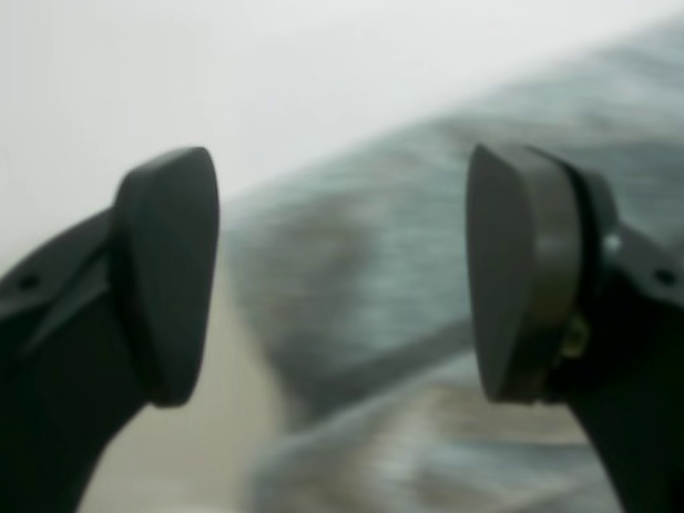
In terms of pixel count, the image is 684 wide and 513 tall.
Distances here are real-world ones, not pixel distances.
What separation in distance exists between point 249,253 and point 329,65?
69 mm

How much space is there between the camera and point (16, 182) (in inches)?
10.03

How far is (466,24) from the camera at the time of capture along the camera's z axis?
0.169m

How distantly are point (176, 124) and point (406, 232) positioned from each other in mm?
94

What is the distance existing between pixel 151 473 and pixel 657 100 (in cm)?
22.7

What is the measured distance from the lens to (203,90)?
210 mm

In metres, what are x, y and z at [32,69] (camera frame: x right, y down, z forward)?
(-0.126, -0.077, 0.245)

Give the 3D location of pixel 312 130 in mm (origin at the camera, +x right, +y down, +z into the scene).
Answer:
(-10, -41, 193)

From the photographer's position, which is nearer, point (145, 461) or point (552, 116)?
point (552, 116)

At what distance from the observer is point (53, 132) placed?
9.56 inches

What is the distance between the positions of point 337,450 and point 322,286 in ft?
0.179

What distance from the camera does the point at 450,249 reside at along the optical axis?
0.182 meters

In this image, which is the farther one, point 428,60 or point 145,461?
point 145,461

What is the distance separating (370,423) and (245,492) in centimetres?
6.4

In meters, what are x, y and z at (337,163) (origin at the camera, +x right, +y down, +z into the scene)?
(-0.001, -0.030, 0.192)

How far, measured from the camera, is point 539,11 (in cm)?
16.0

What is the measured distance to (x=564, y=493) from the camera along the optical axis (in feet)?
0.571

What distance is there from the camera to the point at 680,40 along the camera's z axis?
0.148 metres

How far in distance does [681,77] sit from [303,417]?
6.17 inches

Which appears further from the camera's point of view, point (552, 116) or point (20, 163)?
point (20, 163)

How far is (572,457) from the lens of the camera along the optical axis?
6.79 inches
